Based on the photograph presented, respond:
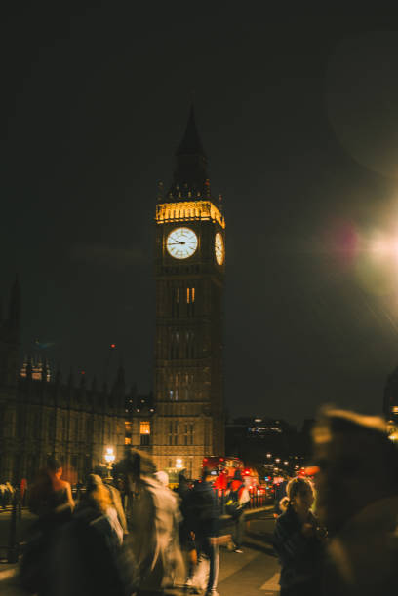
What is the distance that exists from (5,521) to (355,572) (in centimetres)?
2676

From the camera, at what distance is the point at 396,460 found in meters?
2.59

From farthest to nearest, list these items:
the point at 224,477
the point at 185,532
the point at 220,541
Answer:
the point at 224,477 > the point at 220,541 > the point at 185,532

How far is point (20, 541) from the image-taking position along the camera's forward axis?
56.2 feet

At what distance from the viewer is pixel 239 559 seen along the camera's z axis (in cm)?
1622

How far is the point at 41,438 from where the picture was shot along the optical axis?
219 feet

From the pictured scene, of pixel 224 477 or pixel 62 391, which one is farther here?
pixel 62 391

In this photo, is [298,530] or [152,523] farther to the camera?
[152,523]

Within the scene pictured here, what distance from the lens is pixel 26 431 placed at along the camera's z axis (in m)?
64.3

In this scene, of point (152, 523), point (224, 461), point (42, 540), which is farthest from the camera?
point (224, 461)

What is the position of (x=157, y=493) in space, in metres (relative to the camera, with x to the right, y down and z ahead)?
(-0.45, 2.11, 7.79)

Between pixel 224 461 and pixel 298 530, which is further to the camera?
pixel 224 461

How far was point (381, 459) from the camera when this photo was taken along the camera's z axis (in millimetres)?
2592

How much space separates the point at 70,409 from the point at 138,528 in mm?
68666

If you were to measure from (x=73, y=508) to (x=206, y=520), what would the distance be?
13.2ft

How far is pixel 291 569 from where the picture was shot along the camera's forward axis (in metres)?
5.59

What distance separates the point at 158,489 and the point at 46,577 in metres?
4.02

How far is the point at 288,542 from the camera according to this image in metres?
5.95

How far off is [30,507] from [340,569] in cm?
428

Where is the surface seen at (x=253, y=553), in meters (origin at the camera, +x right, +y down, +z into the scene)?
(1.31, 6.19, 17.42)

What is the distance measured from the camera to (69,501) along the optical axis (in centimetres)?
695

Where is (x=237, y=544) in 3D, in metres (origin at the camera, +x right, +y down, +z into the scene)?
(0.94, 6.02, 17.53)

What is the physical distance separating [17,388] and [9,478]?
8667 millimetres
